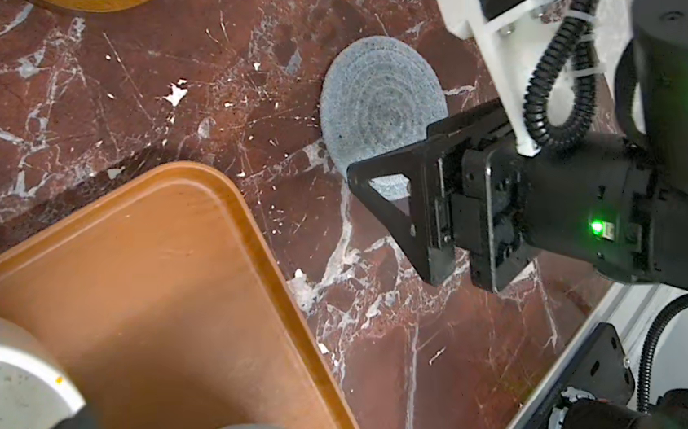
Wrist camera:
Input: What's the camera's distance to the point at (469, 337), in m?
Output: 0.416m
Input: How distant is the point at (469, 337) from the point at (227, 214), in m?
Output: 0.208m
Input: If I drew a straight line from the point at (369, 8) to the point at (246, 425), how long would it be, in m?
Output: 0.254m
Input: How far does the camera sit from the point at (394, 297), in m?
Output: 0.378m
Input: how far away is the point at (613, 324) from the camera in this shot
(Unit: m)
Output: 0.501m
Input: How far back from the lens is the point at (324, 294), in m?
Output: 0.348m
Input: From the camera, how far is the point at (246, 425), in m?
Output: 0.316m
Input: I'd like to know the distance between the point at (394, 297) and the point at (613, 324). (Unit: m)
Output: 0.245m
